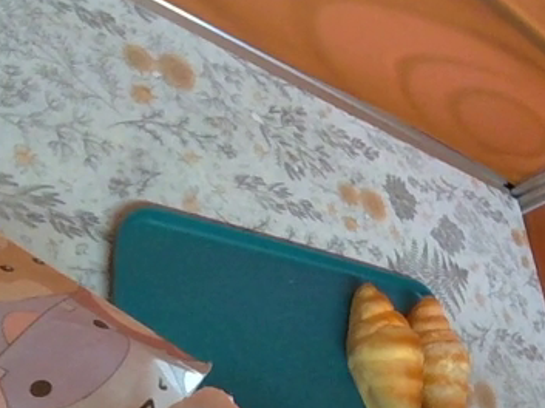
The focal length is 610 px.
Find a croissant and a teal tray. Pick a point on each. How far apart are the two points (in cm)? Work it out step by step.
Croissant: pixel (385, 345), depth ≈ 52.4 cm
Teal tray: pixel (253, 303), depth ≈ 50.6 cm
Gap across the image ≈ 11.9 cm
Depth gap = 52.4 - 50.6 = 1.8 cm
Straight-line distance = √(gap across the image² + depth gap²) = √(11.9² + 1.8²) = 12.0 cm
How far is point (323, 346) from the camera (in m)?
0.54
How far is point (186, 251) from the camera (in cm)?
48.2
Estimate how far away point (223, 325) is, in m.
0.48
